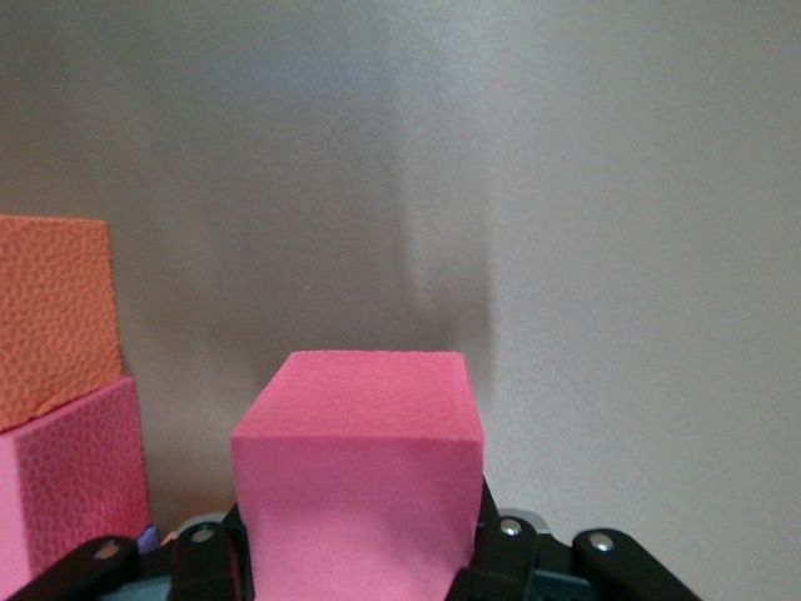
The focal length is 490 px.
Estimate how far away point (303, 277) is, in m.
0.184
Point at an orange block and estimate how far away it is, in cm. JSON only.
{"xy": [59, 341], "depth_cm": 15.2}
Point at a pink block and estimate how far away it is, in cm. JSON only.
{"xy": [357, 450], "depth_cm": 10.8}
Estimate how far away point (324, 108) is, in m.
0.179
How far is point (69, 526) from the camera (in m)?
0.146
